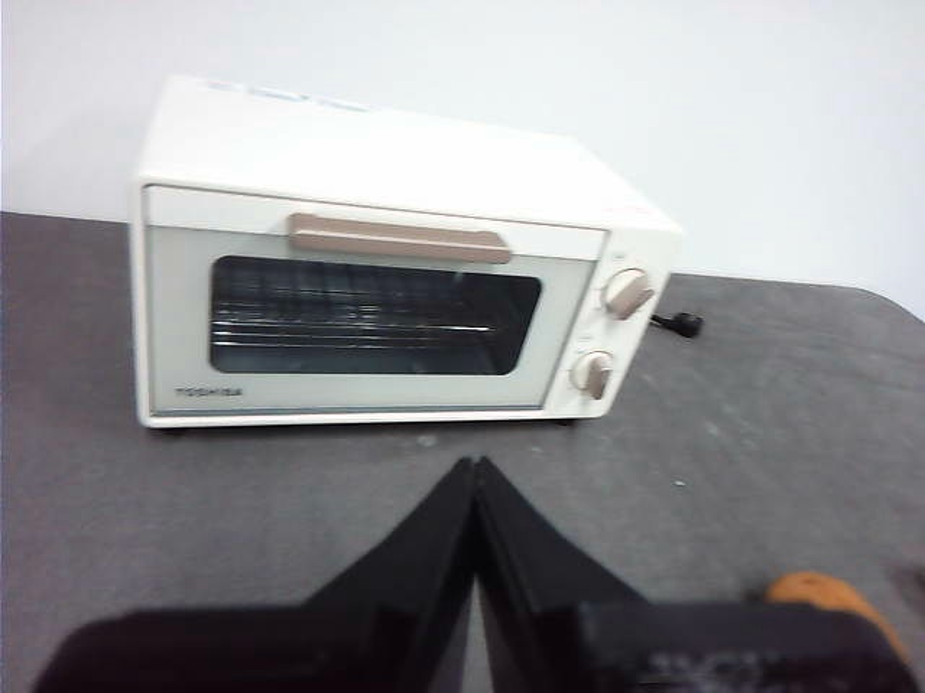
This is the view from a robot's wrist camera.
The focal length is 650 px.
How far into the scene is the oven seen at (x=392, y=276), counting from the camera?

Around 43.5 centimetres.

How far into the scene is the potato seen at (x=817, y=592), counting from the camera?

Around 42.1 centimetres.

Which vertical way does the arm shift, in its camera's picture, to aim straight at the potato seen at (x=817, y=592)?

Down.

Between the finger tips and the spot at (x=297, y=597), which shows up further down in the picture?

The spot at (x=297, y=597).

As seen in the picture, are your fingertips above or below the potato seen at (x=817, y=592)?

Above.

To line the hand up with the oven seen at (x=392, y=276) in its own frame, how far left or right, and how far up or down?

Left by 5.5 centimetres; down by 3.7 centimetres.

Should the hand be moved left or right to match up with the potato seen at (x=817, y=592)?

Right.

